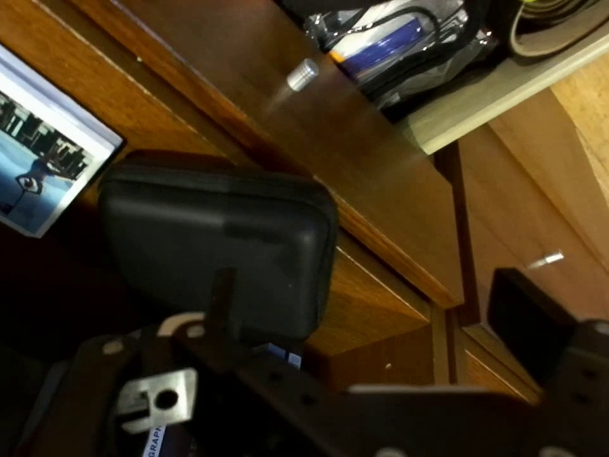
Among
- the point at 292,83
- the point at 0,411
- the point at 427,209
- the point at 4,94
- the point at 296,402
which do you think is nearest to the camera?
the point at 296,402

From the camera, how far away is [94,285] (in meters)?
0.365

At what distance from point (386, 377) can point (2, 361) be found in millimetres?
401

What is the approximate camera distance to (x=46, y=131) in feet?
0.766

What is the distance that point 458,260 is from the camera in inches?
13.74

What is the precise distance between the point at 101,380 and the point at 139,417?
23 millimetres

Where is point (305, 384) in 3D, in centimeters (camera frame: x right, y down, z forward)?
(0.0, 3.0, 8.8)

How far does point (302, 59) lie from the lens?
12.48 inches

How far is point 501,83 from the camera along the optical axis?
1.224 feet

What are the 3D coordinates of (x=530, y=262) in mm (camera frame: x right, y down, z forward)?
(220, 33, 470)

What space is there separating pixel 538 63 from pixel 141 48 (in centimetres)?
28.6

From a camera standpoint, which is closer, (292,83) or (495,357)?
(292,83)

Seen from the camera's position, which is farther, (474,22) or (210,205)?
(474,22)

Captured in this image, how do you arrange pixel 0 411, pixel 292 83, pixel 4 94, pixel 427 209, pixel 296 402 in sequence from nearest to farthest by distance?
pixel 296 402, pixel 4 94, pixel 292 83, pixel 427 209, pixel 0 411

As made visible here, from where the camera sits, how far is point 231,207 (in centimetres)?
22.7

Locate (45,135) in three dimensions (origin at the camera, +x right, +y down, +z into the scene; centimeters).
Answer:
(-13.5, -4.9, 23.6)

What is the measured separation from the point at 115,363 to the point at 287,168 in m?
0.180

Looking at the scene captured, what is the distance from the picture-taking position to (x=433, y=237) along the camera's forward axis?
13.32 inches

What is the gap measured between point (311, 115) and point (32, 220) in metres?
0.191

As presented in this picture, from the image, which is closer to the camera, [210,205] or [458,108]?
[210,205]

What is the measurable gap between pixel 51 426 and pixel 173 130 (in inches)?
7.23

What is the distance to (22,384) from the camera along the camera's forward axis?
0.474 metres

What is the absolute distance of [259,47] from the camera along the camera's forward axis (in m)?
0.284
